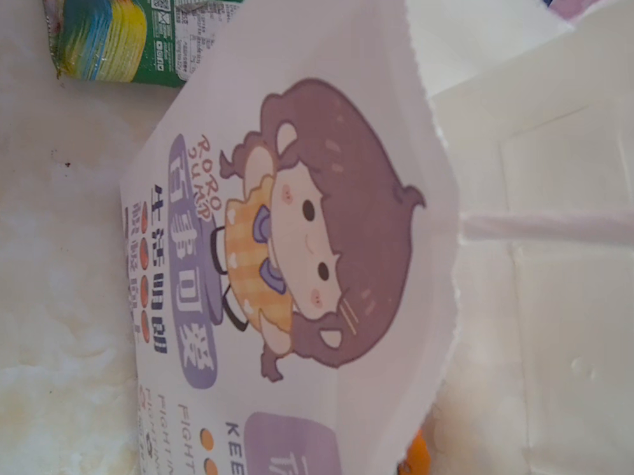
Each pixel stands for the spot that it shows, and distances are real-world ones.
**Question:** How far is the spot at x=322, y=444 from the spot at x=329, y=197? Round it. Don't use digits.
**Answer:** Five centimetres.

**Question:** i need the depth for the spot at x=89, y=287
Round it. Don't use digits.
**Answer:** Twenty-nine centimetres.

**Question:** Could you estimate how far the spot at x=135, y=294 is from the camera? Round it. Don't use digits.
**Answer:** Twenty-five centimetres.

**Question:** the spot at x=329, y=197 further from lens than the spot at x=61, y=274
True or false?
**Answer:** False.

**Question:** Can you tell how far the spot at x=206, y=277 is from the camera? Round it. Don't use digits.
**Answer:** Fifteen centimetres.

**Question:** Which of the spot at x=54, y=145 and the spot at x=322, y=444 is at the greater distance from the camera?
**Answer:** The spot at x=54, y=145.

